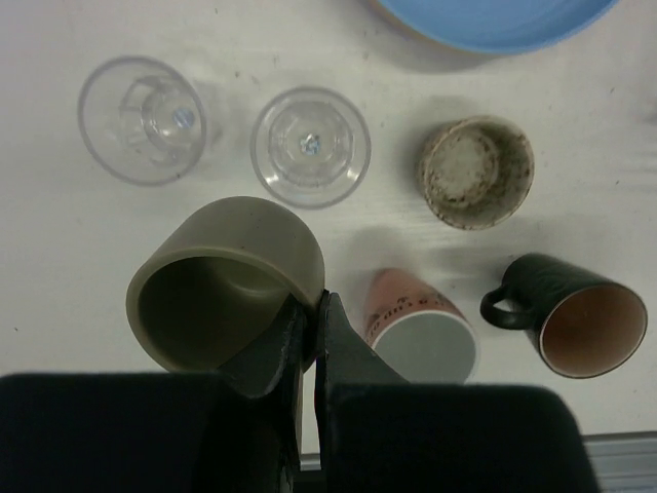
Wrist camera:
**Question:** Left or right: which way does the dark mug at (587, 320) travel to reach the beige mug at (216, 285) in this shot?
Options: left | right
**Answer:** left

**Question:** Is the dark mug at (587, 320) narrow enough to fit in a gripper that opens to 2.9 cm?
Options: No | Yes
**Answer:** No

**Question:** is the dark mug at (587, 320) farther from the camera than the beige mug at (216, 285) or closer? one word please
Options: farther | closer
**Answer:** farther

